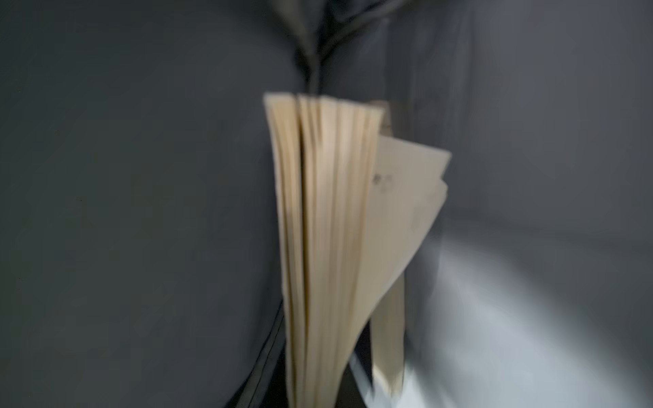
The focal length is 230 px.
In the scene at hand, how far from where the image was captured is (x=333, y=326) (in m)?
0.062

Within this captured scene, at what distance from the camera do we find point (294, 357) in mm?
64

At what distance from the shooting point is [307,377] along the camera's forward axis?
0.065 m

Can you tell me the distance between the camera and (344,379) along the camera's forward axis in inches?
2.54

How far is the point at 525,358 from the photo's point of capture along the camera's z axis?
0.090m

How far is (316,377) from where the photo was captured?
63mm

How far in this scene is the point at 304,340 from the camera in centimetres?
6.1

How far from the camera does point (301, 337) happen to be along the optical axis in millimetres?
60
